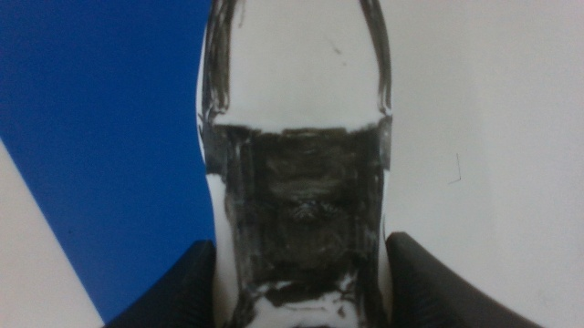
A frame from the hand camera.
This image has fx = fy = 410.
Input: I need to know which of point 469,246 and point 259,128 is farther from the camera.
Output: Point 469,246 is deeper.
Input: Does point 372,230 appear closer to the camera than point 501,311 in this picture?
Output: no
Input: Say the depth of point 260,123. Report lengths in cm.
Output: 9.0 cm, roughly.
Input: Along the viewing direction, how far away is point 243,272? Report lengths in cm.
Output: Its depth is about 8.9 cm.
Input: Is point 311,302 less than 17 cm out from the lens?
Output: yes
